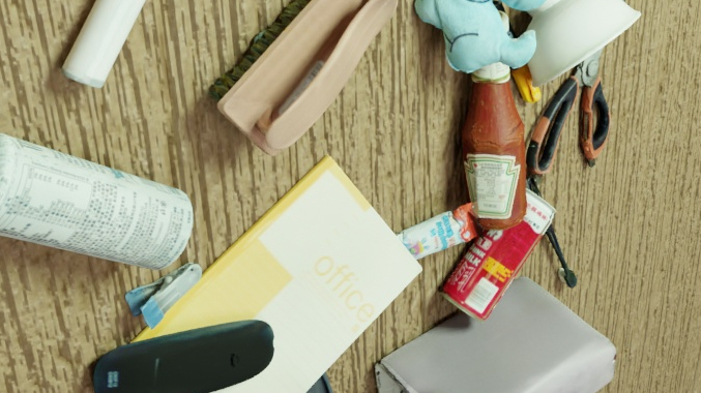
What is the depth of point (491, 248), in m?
0.91
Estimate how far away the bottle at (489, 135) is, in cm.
85.8
